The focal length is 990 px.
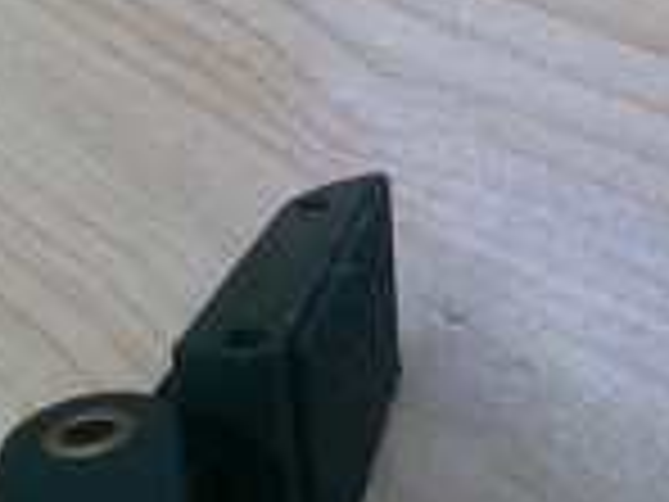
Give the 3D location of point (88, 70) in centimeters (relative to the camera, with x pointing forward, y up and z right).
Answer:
(13.7, 2.3, -3.1)

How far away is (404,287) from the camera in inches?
4.45

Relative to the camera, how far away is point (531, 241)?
0.11 m

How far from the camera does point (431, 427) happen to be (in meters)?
0.10

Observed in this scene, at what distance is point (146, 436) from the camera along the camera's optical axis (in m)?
0.07

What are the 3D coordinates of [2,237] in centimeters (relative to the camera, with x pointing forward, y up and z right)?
(12.6, 0.2, -3.7)

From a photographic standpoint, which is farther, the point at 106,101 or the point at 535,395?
the point at 106,101

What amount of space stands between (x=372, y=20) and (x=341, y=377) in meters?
0.07

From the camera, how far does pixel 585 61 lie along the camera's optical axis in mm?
123

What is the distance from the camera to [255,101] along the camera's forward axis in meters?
0.13

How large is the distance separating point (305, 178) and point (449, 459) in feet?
0.13

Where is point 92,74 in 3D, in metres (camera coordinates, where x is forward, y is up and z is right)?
(0.136, 0.023, -0.030)

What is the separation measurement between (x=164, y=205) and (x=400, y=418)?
40mm

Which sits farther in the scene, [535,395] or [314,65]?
[314,65]

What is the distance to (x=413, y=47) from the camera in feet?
0.42

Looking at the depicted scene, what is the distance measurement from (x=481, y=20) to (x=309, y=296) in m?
0.07

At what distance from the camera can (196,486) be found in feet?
0.22

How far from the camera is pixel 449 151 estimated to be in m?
0.12

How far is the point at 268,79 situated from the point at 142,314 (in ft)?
0.11
